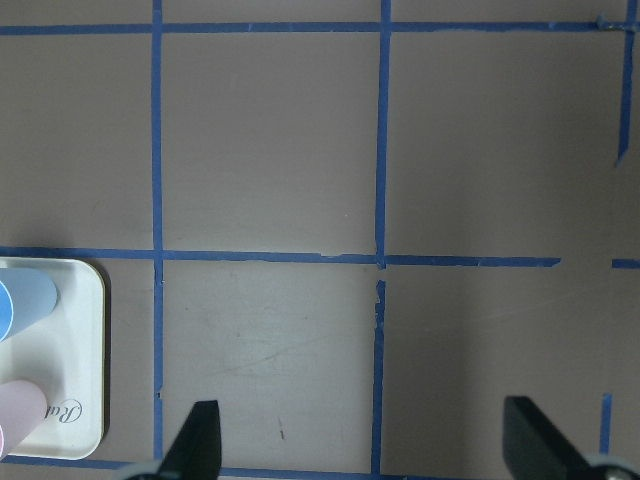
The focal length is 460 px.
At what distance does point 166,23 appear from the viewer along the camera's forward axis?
1.588ft

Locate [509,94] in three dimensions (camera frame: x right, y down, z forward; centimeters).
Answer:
(18.9, -14.8, 47.1)

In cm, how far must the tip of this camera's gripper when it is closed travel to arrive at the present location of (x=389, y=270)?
33.5

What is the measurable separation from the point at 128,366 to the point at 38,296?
0.118 meters

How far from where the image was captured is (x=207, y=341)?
504 mm

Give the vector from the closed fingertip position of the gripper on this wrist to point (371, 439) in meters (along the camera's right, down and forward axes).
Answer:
(0.039, 0.159, 0.342)

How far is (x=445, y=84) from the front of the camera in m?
0.474

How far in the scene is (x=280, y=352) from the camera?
501 mm

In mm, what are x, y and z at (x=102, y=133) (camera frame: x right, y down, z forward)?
(-238, -113, 495)

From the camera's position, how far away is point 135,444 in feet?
1.692

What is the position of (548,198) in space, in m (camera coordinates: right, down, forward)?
(0.231, -0.042, 0.476)

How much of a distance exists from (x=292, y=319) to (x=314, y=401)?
0.305 ft

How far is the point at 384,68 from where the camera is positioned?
0.476 metres

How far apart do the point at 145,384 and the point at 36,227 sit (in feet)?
0.688

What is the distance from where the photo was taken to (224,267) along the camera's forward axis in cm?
49.8

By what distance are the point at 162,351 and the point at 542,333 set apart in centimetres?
40.8

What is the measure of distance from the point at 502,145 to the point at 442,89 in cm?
8.4

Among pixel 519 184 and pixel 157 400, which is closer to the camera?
pixel 519 184

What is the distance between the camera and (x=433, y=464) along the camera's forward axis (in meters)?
0.501

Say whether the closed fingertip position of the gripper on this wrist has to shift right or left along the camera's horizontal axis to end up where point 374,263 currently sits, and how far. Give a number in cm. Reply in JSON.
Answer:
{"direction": "right", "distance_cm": 4.1}

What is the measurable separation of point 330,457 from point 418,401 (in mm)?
115

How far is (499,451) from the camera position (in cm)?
49.6

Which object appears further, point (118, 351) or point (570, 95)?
point (118, 351)

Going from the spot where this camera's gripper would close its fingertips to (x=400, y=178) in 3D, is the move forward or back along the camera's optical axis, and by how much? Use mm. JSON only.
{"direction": "forward", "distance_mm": 322}
